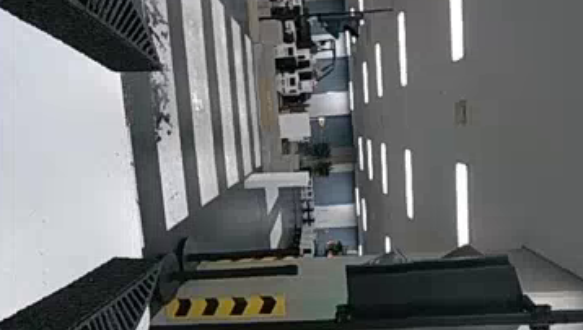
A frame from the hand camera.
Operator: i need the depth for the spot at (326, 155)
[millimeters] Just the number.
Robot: 13970
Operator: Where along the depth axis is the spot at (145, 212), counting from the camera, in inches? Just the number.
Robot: 84.9
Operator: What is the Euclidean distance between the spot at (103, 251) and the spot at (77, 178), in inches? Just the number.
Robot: 4.9
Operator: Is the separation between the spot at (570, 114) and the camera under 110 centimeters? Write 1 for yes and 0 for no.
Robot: 0
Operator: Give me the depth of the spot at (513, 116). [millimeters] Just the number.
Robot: 2896
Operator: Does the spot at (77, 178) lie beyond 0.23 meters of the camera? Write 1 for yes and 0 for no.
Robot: 1
